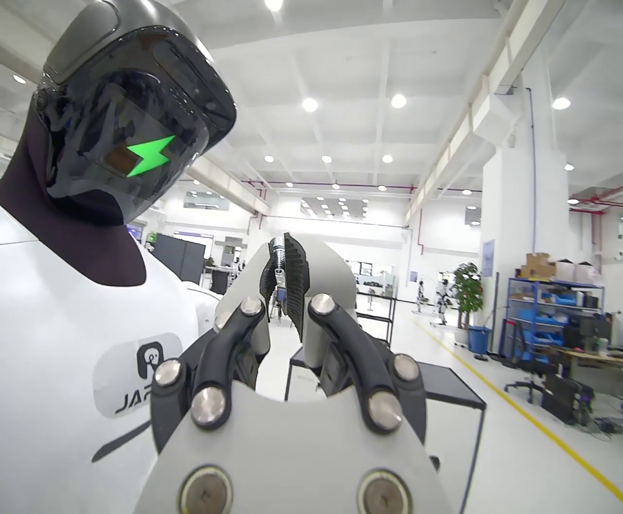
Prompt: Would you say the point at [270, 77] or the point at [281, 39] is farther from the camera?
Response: the point at [270, 77]

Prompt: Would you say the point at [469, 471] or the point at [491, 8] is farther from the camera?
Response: the point at [491, 8]

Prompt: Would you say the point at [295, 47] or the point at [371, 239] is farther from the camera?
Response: the point at [371, 239]

